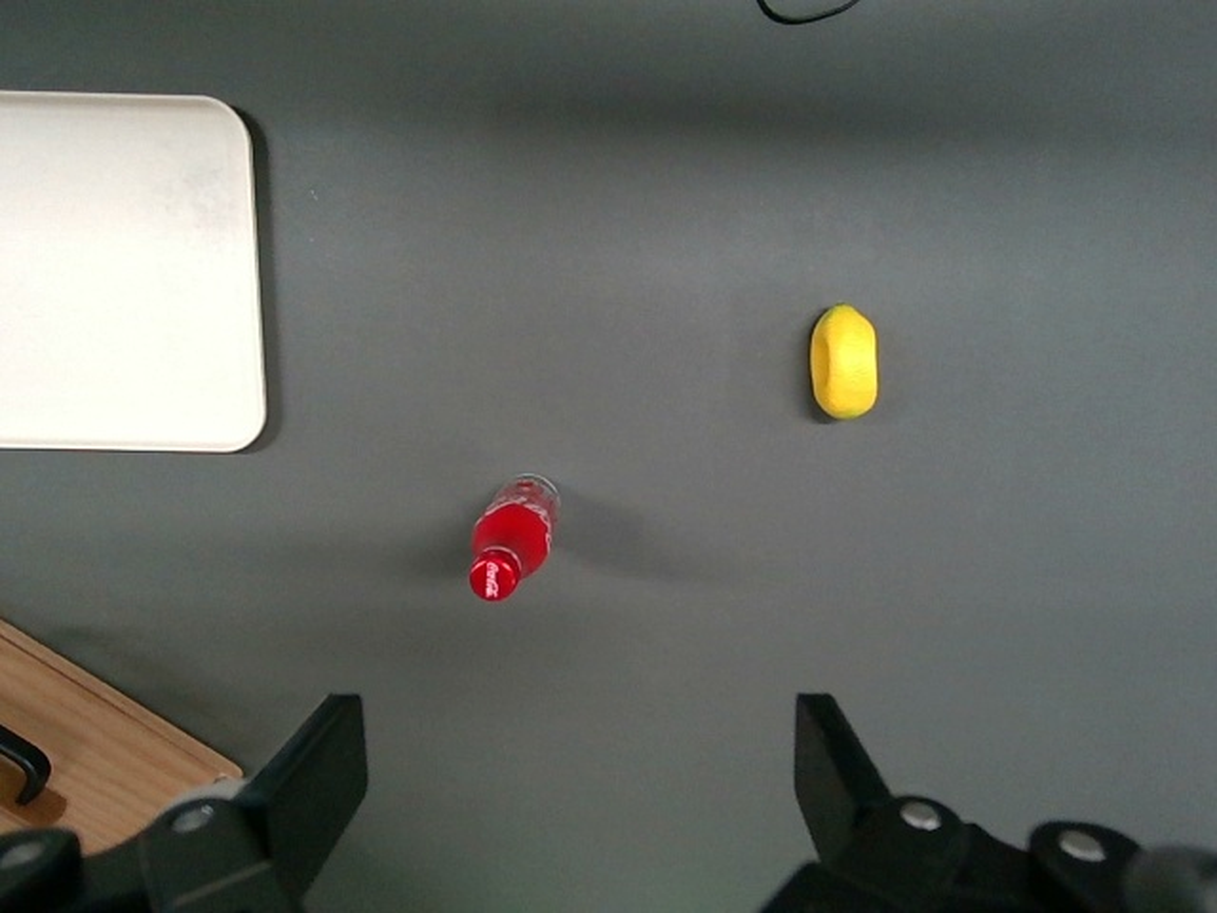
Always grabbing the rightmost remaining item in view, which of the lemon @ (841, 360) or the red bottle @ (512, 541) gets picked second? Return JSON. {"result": "the red bottle"}
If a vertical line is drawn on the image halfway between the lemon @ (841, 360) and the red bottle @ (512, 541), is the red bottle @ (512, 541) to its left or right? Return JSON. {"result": "left"}
